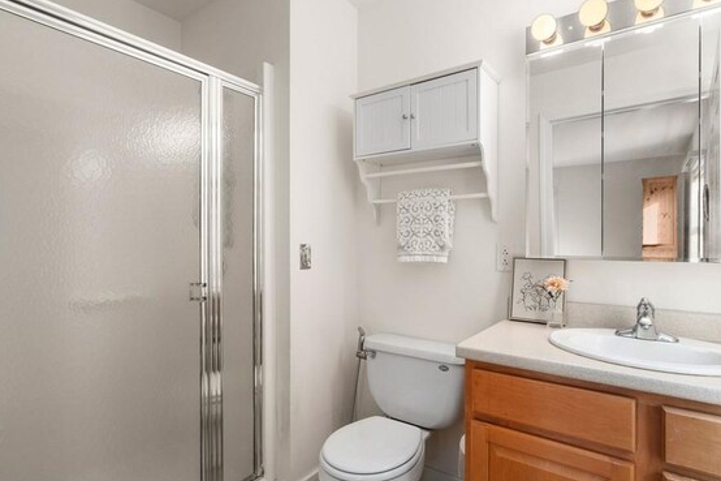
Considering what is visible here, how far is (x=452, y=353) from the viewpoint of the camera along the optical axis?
5.39 feet

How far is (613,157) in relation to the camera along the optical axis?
1454mm

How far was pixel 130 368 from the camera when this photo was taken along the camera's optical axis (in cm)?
144

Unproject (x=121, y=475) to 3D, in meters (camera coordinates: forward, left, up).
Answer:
(1.41, 0.86, -0.84)

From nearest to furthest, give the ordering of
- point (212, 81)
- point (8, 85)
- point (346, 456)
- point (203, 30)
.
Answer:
point (8, 85) < point (346, 456) < point (212, 81) < point (203, 30)

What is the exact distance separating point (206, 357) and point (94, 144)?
35.7 inches

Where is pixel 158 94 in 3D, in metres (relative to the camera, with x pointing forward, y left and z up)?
(1.53, 0.77, 0.56)

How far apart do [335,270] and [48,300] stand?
1.18 meters

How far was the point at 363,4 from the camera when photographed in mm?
2177

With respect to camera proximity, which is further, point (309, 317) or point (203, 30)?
point (203, 30)

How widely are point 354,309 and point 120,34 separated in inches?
62.0

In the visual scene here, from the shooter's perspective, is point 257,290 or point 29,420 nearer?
point 29,420

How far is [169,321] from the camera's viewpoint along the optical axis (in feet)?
5.10

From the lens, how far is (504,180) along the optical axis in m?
1.72

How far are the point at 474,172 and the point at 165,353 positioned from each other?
151 cm

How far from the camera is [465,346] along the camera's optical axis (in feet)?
4.07

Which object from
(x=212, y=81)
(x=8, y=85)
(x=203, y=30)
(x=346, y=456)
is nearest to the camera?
(x=8, y=85)

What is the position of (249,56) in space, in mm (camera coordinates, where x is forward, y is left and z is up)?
(2016, 560, 926)

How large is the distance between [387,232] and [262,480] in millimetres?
1334

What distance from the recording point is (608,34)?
145 cm

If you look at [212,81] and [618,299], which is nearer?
[618,299]

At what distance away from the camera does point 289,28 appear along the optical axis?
184 cm

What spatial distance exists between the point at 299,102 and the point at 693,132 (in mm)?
1567
